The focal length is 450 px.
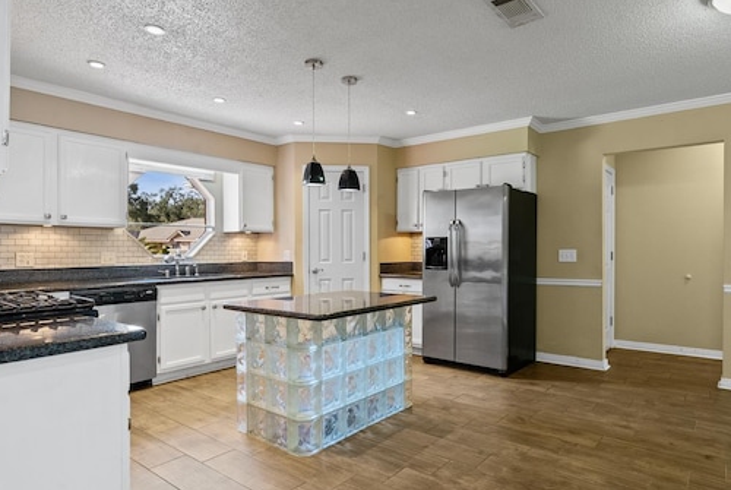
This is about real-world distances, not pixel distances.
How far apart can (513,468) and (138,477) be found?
206 centimetres

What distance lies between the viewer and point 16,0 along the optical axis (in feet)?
8.59

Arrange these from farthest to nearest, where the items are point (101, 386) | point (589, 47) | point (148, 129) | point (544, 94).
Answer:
point (148, 129)
point (544, 94)
point (589, 47)
point (101, 386)

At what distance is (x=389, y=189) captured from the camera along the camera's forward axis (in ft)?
18.4

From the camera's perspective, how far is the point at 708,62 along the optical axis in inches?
121

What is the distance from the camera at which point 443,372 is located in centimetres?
443

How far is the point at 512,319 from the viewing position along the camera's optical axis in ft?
14.1

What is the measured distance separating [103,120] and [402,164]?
3.19 meters

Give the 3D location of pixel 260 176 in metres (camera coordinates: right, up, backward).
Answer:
(-1.22, 0.82, -5.46)

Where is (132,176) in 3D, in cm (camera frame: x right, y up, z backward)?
(-227, 68, -462)

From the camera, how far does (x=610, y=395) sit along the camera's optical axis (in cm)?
358

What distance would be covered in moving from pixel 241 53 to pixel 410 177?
2.79 metres

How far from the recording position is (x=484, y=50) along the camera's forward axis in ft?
9.93

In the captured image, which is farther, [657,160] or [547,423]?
[657,160]

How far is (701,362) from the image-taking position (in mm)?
4522

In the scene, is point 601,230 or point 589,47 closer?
point 589,47

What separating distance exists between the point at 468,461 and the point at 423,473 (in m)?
0.30

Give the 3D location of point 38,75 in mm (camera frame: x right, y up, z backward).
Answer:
(-2552, 1336, -3771)

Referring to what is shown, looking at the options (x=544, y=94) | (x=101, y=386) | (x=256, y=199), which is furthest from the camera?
(x=256, y=199)

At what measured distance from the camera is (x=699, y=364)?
4410mm

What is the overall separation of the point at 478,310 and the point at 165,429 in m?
2.81

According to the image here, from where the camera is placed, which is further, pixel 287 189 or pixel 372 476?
pixel 287 189

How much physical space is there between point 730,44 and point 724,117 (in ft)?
4.03
